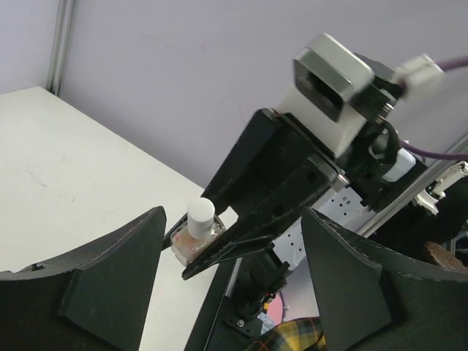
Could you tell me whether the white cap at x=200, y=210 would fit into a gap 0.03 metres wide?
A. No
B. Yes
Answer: B
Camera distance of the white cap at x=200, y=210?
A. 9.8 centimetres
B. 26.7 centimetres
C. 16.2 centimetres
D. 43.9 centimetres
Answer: C
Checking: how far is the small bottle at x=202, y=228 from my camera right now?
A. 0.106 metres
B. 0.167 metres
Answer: B
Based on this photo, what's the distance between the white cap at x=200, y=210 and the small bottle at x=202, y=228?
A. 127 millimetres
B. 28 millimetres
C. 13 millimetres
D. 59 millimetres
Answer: C
